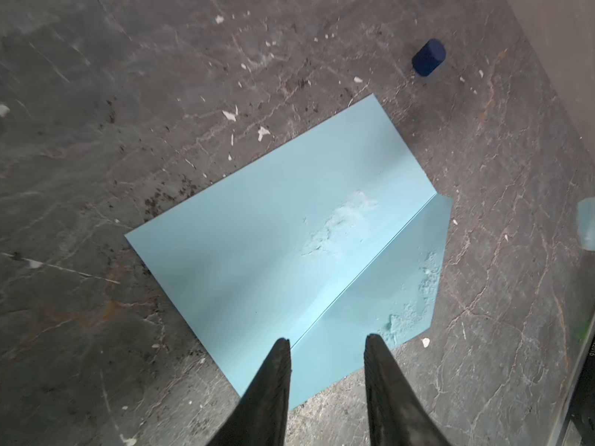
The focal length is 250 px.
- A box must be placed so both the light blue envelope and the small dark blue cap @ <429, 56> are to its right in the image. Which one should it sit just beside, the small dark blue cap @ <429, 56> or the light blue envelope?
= the light blue envelope
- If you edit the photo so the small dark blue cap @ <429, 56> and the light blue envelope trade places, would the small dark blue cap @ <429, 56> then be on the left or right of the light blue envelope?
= left
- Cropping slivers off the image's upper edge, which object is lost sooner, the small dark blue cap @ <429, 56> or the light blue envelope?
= the small dark blue cap
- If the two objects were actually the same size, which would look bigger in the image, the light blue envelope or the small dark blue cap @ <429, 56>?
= the light blue envelope
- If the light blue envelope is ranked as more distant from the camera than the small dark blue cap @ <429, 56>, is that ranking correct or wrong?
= wrong
